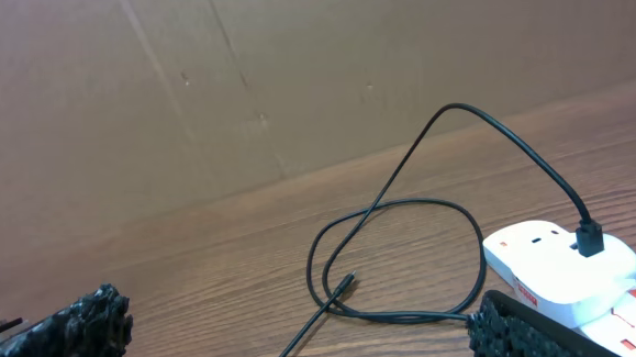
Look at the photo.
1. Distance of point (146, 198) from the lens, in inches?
28.1 in
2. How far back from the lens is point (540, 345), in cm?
7.2 cm
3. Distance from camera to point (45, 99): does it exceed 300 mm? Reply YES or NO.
YES
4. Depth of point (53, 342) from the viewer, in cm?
6.6 cm
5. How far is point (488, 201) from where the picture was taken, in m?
0.407 m
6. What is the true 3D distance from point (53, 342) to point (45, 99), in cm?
75.6 cm
